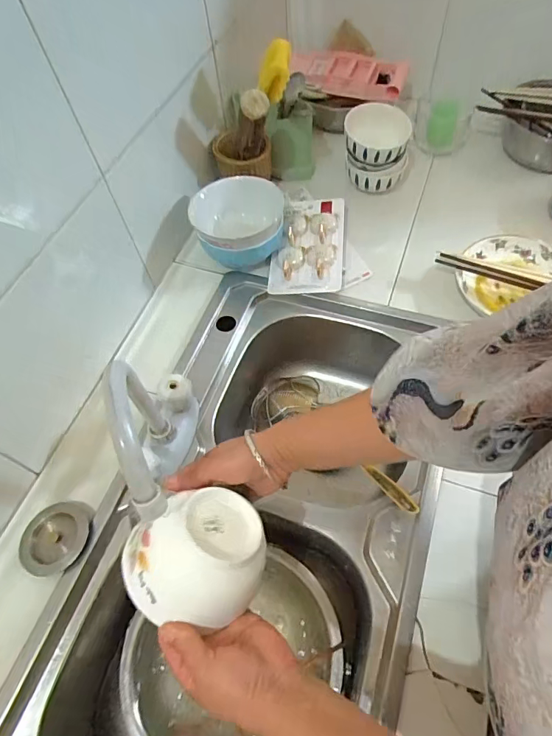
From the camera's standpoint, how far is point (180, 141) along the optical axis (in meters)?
0.737

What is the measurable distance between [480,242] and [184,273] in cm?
49.2

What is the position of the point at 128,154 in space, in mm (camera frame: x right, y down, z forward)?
(-220, -320, 705)

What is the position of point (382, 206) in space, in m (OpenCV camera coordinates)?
(0.196, -0.291, 0.808)

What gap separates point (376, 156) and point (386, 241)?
0.459 ft

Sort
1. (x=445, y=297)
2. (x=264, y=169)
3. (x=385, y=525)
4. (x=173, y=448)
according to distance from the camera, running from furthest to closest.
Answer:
(x=264, y=169), (x=445, y=297), (x=173, y=448), (x=385, y=525)

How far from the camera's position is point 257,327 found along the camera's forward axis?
0.708m

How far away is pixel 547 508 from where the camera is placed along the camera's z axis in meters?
0.246

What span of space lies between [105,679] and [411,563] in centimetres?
44.6

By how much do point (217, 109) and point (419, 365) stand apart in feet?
2.156

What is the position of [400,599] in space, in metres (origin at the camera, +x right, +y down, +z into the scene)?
(0.143, 0.266, 0.479)

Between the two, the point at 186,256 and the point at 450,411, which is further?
the point at 186,256

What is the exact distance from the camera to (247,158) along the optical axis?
0.788m

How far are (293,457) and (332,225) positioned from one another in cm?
47.9

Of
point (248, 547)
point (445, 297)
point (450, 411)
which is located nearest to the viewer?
point (450, 411)

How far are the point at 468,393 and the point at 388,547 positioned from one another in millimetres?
277

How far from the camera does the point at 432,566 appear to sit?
48.9cm

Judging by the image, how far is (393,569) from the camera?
495 mm

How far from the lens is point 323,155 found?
0.900 m

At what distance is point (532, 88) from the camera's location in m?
0.836

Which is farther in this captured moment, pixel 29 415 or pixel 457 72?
pixel 457 72

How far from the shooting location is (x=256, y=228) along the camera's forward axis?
2.523 feet
